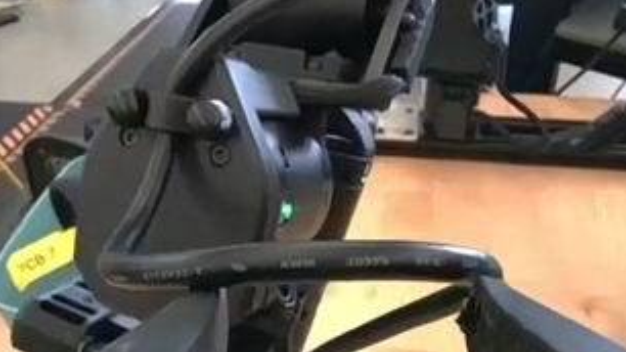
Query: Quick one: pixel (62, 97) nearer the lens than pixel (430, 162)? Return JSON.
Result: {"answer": false}
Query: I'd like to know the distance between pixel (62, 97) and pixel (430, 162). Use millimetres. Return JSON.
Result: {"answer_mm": 2625}
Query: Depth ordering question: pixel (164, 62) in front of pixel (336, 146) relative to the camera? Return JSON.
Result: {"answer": true}
